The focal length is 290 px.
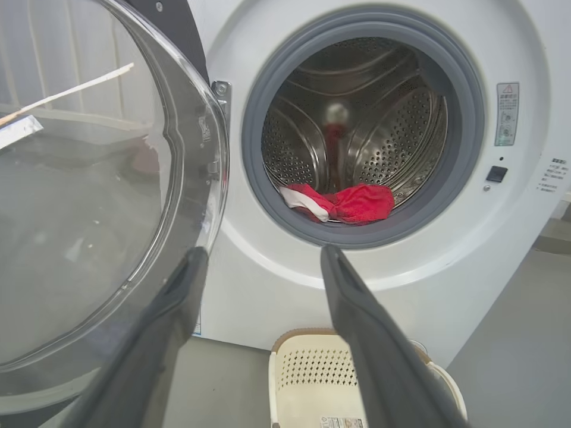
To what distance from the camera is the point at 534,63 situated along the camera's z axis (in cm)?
36.7

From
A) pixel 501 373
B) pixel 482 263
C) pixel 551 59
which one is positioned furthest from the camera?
pixel 501 373

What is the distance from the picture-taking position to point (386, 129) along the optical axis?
743mm

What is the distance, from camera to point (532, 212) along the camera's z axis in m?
0.435

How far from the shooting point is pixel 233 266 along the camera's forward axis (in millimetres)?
515

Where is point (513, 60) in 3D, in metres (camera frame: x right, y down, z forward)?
(0.279, -0.188, 0.373)

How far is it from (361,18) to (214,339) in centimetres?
62.0

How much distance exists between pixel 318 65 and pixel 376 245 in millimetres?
431

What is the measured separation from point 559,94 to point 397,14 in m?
0.222

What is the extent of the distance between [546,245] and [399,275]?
121.8 centimetres

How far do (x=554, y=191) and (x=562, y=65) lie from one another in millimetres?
165

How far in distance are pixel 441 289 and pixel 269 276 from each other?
0.972 feet

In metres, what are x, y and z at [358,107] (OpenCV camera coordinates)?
(0.176, -0.257, 0.732)

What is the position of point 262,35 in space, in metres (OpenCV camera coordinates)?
(-0.030, -0.228, 0.378)

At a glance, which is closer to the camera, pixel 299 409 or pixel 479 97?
pixel 479 97

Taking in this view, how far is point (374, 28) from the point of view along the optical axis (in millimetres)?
366

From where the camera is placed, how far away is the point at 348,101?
0.728 meters

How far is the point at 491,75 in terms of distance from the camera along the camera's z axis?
1.256 ft

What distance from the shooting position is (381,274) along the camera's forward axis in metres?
0.520

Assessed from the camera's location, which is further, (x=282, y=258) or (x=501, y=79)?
(x=282, y=258)

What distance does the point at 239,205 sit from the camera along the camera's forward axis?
1.589ft

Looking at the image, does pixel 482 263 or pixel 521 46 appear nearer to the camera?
pixel 521 46

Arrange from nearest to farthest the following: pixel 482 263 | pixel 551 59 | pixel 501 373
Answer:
pixel 551 59, pixel 482 263, pixel 501 373
